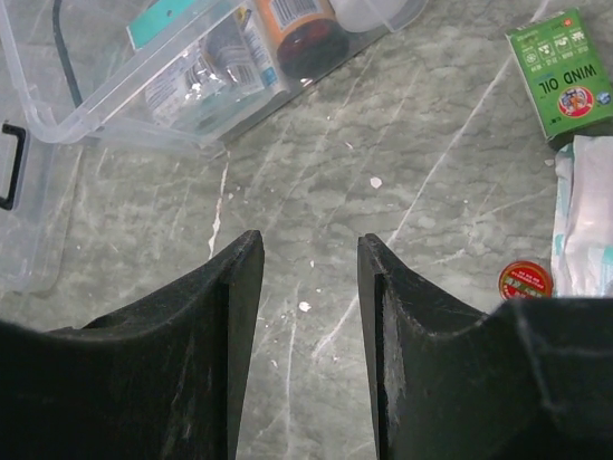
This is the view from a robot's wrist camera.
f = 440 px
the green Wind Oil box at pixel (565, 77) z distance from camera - 21.2 cm.
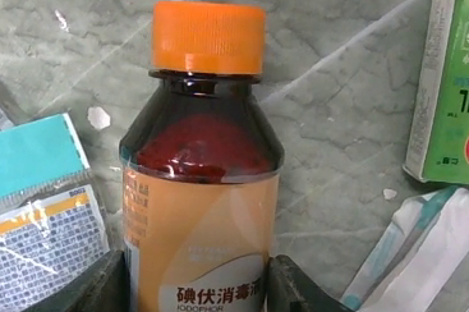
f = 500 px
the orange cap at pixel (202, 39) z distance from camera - 11.6 cm.
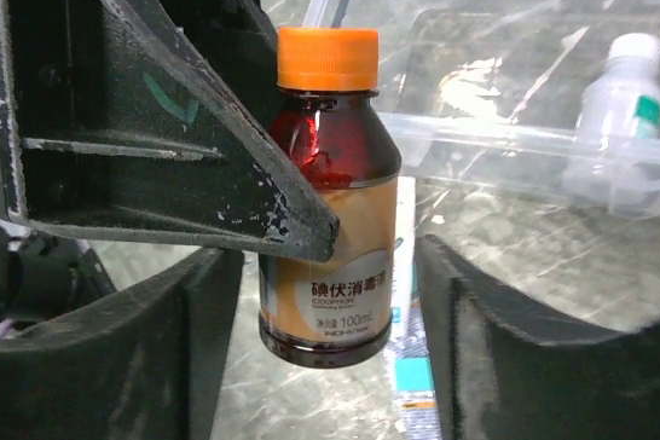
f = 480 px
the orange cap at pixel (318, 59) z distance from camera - 12.3 cm.
